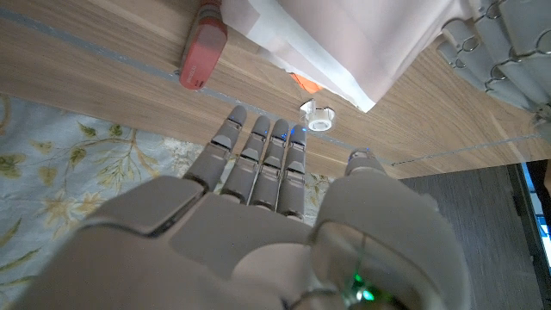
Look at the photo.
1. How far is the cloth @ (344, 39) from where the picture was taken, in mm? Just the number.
162
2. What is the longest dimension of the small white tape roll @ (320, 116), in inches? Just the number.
2.5
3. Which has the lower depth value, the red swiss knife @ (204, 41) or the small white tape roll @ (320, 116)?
red swiss knife
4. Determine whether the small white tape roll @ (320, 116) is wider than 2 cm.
yep
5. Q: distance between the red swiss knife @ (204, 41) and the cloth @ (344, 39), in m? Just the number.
0.133
